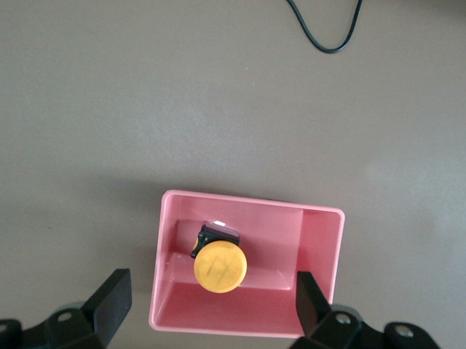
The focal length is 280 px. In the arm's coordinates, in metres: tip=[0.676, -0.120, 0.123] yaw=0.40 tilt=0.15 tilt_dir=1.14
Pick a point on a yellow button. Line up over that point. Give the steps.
Yellow button: pixel (220, 265)
Where the gripper would land: (213, 257)
Offset right in the image ≈ 0.006 m
Offset up in the image ≈ -0.005 m
Image right, in the arm's axes = (cos(yaw), sin(yaw)) = (cos(0.40), sin(0.40)) = (0.921, 0.389)
Image up, in the arm's axes = (-sin(yaw), cos(yaw)) = (-0.389, 0.921)
Move = offset right · image right + offset up · image up = 0.006 · (0.921, 0.389) + (-0.005) · (-0.389, 0.921) = (0.007, -0.002) m
Goal = tip + move = (0.676, -0.120) + (0.007, -0.002) = (0.683, -0.122) m
Distance to move = √(0.007² + (-0.002)²) = 0.007 m
Lined up before the move (within 0.02 m)? 0.007 < 0.02, so yes
